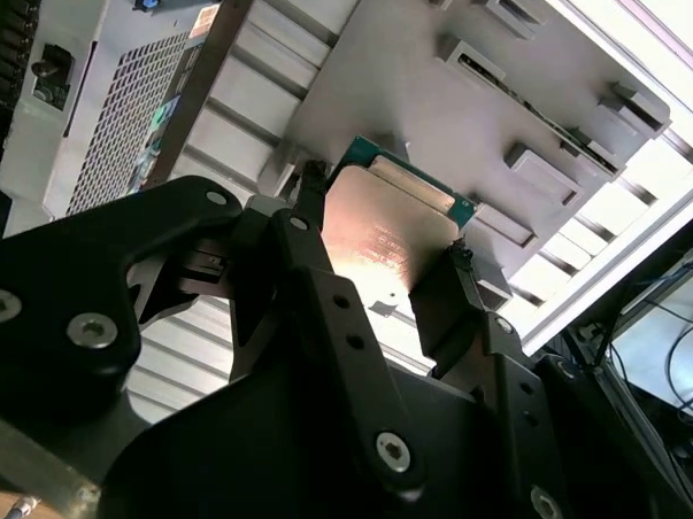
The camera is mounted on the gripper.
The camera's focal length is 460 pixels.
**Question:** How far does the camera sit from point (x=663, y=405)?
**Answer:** around 156.4 centimeters

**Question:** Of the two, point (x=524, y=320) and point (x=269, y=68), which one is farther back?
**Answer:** point (x=524, y=320)

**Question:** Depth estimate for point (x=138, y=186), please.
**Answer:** around 31.8 centimeters

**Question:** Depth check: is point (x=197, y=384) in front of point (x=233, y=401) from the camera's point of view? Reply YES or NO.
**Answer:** NO

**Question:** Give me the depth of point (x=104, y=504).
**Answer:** around 5.3 centimeters

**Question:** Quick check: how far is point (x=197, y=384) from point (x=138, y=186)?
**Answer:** around 23.3 centimeters

